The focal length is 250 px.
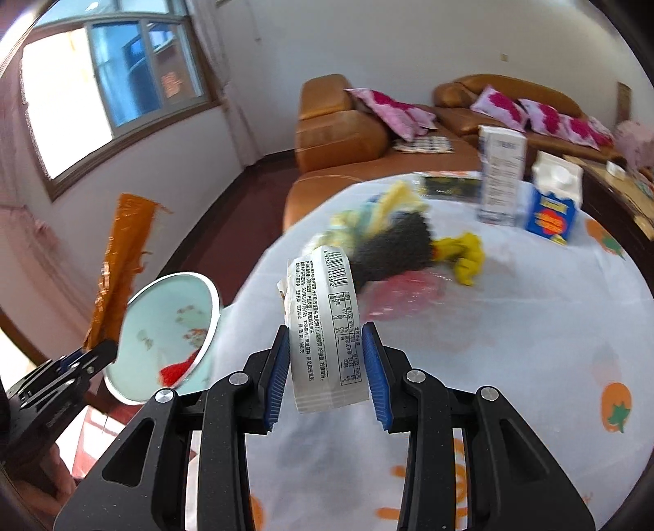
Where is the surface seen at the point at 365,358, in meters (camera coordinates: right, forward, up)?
(0.019, 0.109, -0.041)

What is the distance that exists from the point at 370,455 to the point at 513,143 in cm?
34.4

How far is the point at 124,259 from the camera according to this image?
0.148 meters

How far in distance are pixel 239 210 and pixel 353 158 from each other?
1189 millimetres

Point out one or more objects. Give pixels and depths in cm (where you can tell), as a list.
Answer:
- orange leather sofa [343,134]: 105.9 cm
- blue carton [552,208]
- bin [164,326]: 37.9 cm
- white tablecloth [511,347]: 16.7 cm
- tall white carton [503,179]: 24.5 cm
- white wrapper [323,326]: 11.7 cm

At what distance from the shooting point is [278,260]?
30.5 cm

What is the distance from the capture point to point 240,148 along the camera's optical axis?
2.213 metres

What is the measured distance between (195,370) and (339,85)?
1539 millimetres

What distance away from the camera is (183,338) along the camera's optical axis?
41.3 cm

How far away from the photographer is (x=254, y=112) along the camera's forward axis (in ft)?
7.065

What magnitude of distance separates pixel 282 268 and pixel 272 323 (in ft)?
0.262

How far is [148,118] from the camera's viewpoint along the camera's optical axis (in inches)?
45.01

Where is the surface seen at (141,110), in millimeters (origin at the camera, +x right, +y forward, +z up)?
(-1204, 1087, 1045)

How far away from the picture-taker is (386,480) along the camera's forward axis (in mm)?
115

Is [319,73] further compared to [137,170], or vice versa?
[319,73]

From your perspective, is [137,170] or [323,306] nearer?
[323,306]

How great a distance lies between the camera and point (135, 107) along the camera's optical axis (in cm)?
102.7

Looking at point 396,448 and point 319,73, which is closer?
point 396,448
